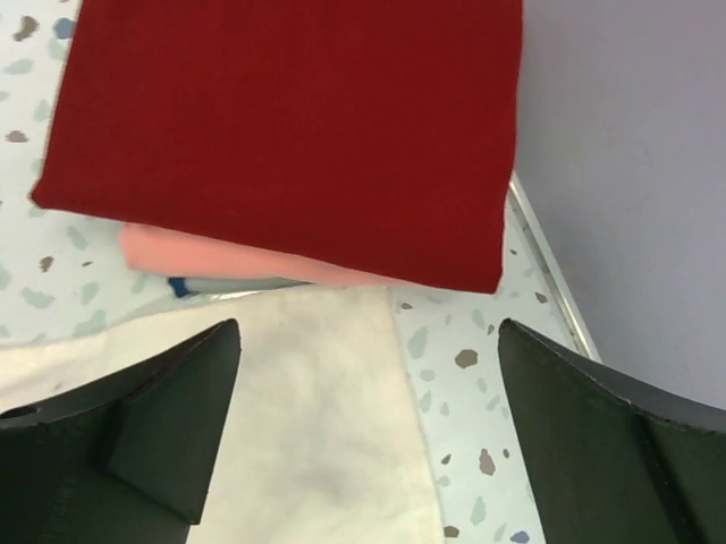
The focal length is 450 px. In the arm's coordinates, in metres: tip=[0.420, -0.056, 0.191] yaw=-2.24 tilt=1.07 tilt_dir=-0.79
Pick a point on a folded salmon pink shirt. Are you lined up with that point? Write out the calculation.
Folded salmon pink shirt: pixel (205, 255)
Going straight down, the gripper lands at: (317, 347)
Offset right in the picture ≈ -0.071 m
Offset up in the picture ≈ 0.051 m
Picture right, in the arm's axes = (cos(yaw), sin(yaw)) = (cos(-2.24), sin(-2.24)) = (-0.620, -0.784)
Picture up, in the arm's axes = (-sin(yaw), cos(yaw)) = (0.784, -0.620)
Move = offset right * picture right + offset up * picture up = -0.071 * (-0.620, -0.784) + 0.051 * (0.784, -0.620) = (0.084, 0.024) m
Goal = tip + move = (0.420, -0.056) + (0.084, 0.024) = (0.504, -0.032) m
Length of the move = sqrt(0.084^2 + 0.024^2) = 0.087 m
Lined up (within 0.02 m)? 0.087 >= 0.02, so no
